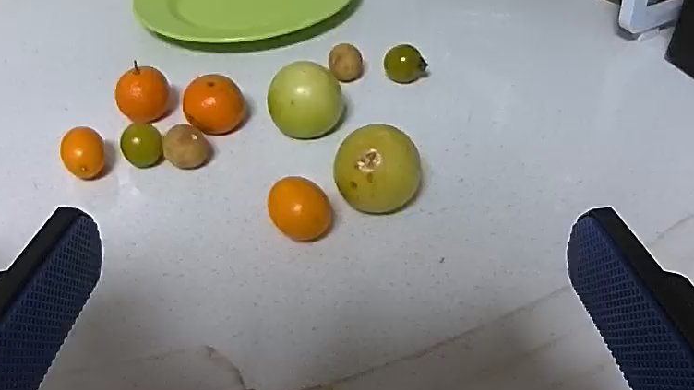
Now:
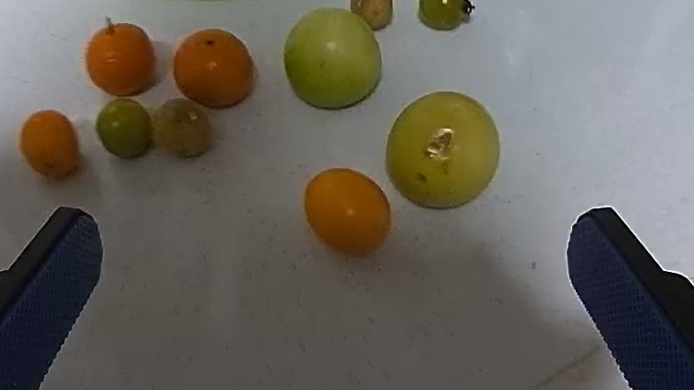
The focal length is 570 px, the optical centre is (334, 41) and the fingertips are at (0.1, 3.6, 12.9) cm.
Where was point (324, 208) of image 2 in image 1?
[280, 205]
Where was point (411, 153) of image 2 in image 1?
[346, 167]
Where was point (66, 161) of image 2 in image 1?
[96, 166]
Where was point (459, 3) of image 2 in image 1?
[415, 61]
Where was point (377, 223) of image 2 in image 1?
[318, 218]
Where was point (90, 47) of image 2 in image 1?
[120, 84]
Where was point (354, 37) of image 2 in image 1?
[320, 84]
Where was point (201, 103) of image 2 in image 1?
[201, 130]
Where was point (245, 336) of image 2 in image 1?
[214, 294]
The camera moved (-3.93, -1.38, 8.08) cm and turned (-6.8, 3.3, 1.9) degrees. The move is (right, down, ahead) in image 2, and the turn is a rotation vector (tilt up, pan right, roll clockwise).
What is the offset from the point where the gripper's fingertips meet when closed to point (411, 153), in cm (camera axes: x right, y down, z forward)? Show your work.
Match in image 1: (346, 167)
Lens distortion: small
Without the rotation = (346, 167) rotated by (6.8, -3.3, -1.9) degrees = (316, 98)
Parallax in x = 316 - 411 = -95 px
Pixels from centre = 316 - 334 = -18 px
Depth = (focal length * move right - pixels from centre * move ahead) / parallax = (570 * (-3.93) - (-18) * 8.08) / (-95) = (-2240.1 - (-145.44)) / (-95) = -2094.66 / (-95) = 22.0 cm
Right of the camera = (x - centre x) * depth / focal length = (411 - 334) * 22.0 / 570 = 3.0 cm
Down from the camera = (y - centre y) * depth / focal length = (153 - 41) * 22.0 / 570 = 4.3 cm
From the fingertips = (right, down, depth) - fingertips = (3.0, 4.3, 22.0) - (0.1, 3.6, 12.9) = (2.9, 0.7, 9.1) cm
Would the fingertips close on that exact spot? no
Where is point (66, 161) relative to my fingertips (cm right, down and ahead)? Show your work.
Match in image 1: (96, 166)
Lens distortion: significant, but it mostly cancels in the depth
Without the rotation = (96, 166) rotated by (6.8, -3.3, -1.9) degrees = (65, 107)
Parallax in y = 107 - 161 = -54 px
Pixels from centre = 107 - 41 = 66 px
Depth = (focal length * move down - pixels from centre * move ahead) / parallax = (570 * (-1.38) - 66 * 8.08) / (-54) = (-786.6 - 533.28) / (-54) = -1319.88 / (-54) = 24.4 cm
Right of the camera ~ -12.7 cm
Down from the camera ~ 5.7 cm
From the fingertips = (right, down, depth) - fingertips = (-12.7, 5.7, 24.4) - (0.1, 3.6, 12.9) = (-12.8, 2.1, 11.5) cm
Would the fingertips close on that exact spot? no
